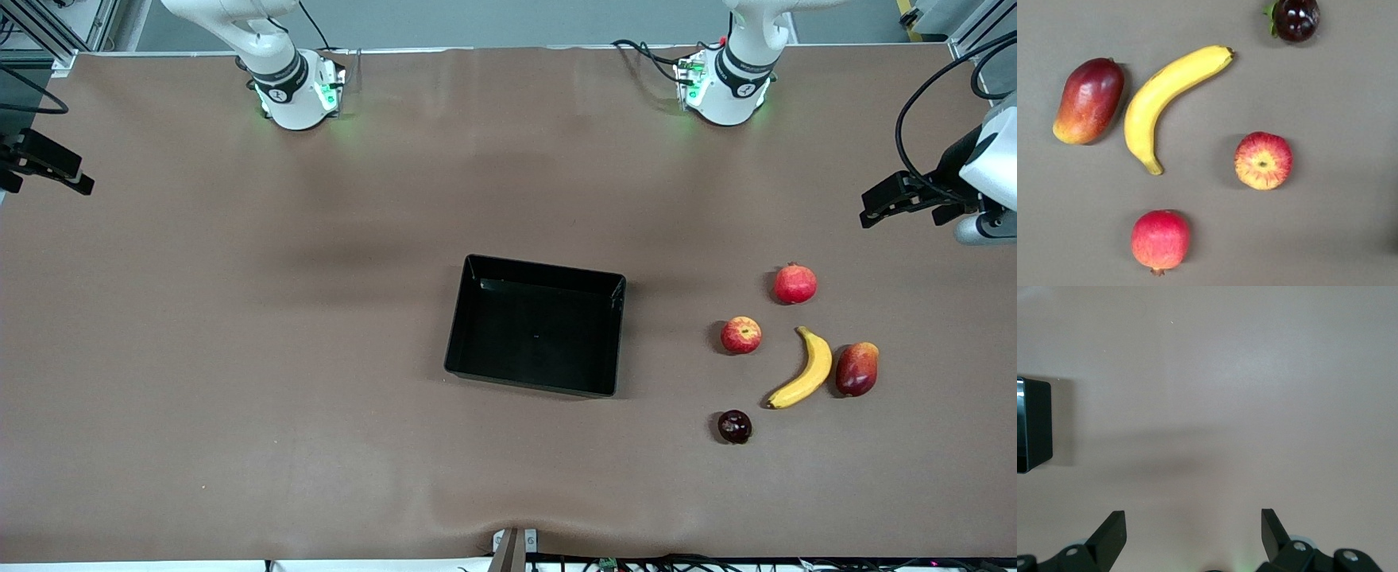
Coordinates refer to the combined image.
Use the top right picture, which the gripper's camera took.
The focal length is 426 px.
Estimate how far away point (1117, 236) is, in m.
0.609
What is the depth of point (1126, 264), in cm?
61.6
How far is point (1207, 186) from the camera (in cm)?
59.2
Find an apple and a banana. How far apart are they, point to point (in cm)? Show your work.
Apple: at (1262, 160), depth ≈ 52.0 cm
Banana: at (1162, 102), depth ≈ 54.1 cm
Difference in the image plane ≈ 14.8 cm
Depth difference = 54.1 - 52.0 = 2.1 cm
Total distance = √(difference in the image plane² + depth difference²) = √(14.8² + 2.1²) = 14.9 cm
